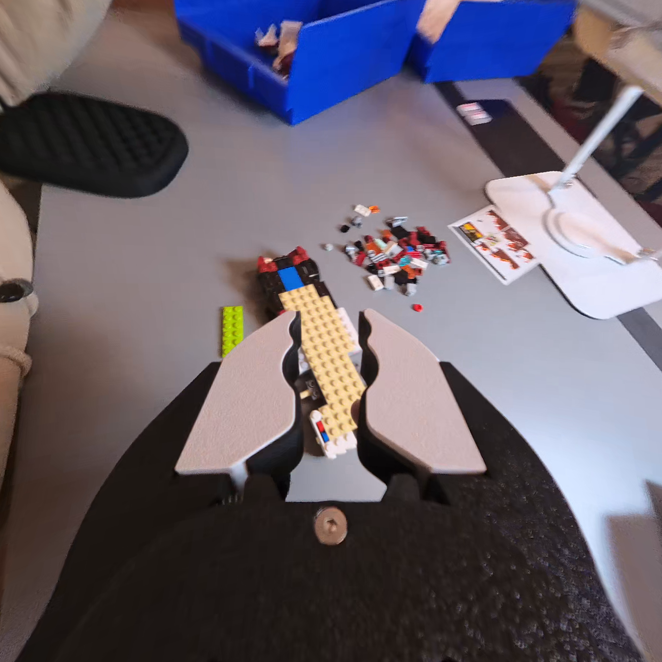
From where this photo was taken, how far away is the surface at [274, 0], in m?

0.434

Estimate the distance between the camera and the surface at [540, 589]. [m]

0.042

Please report the distance between the lens and the surface at [208, 342]. [m]

0.237

Camera-to-surface at [610, 91] range, in m?

1.686

How far into the scene is the surface at [224, 318], counting from the camera, in m?

0.244

how far between the surface at [274, 0] and the surface at [144, 264]
[m]

0.495

is the camera less than 0.6 m away from the surface at [144, 264]
Yes or no?

yes

Checking: how far is the surface at [539, 5] from my camera right now, in m?

0.434

